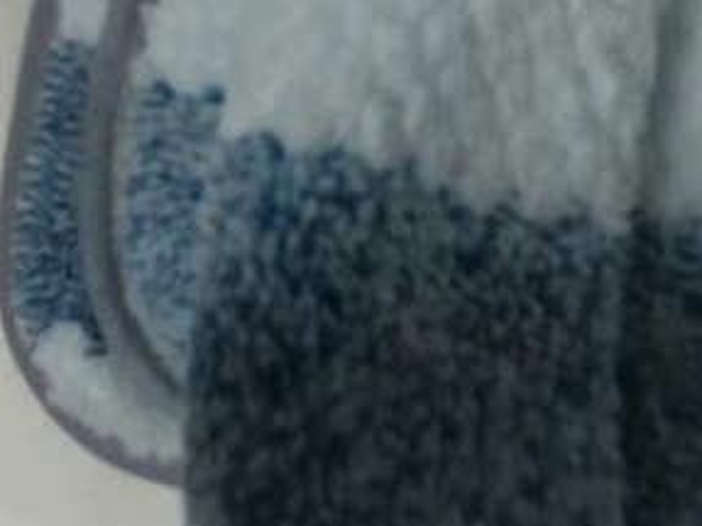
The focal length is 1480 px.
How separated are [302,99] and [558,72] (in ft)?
0.101

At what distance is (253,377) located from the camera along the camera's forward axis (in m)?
0.163

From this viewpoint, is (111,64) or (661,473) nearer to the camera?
(661,473)

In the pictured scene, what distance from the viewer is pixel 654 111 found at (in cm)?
19.0

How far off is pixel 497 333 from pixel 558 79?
31 mm

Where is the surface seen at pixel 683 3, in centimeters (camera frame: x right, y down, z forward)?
(4.3, -3.3, 18.9)

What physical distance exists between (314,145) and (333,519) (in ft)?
0.133

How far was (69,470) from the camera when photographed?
0.747 ft

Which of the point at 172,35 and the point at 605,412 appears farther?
the point at 172,35

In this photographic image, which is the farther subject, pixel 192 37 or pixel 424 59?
pixel 192 37

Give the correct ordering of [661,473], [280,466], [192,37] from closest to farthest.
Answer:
[280,466]
[661,473]
[192,37]

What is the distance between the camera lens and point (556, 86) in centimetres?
17.2

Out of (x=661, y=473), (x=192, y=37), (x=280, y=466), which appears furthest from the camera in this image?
(x=192, y=37)

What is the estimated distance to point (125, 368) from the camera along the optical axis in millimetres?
221

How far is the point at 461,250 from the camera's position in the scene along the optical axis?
166 millimetres

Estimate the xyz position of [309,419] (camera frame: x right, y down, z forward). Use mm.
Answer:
(-4, 17, 161)

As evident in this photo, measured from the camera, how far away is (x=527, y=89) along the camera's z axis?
6.70 inches

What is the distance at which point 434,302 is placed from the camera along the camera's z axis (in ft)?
0.540

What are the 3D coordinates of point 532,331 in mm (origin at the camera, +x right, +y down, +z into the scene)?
(21, 8, 168)

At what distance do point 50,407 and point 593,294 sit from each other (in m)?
0.091

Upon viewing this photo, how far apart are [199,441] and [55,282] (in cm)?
6.6

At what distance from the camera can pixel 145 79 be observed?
0.216m

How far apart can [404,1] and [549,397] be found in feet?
0.156
